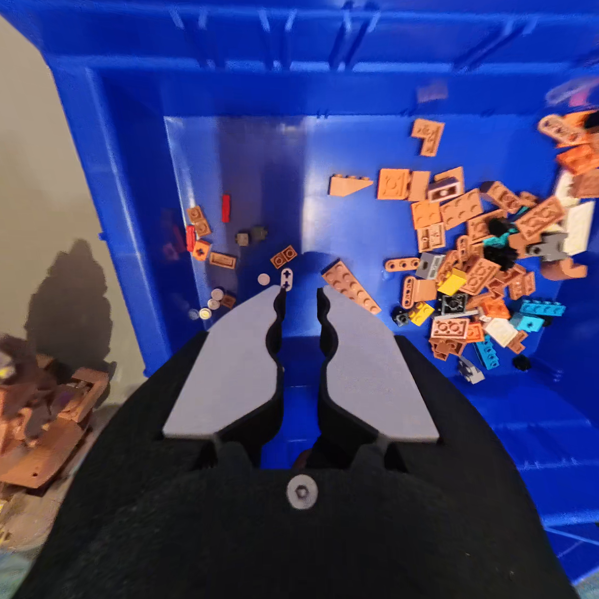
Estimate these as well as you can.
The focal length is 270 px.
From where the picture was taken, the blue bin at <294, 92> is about 11.7 cm away.
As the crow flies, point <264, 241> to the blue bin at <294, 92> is 7.6 cm.
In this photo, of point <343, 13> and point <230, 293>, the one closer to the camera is point <343, 13>.
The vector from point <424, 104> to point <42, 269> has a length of 23.8 cm.
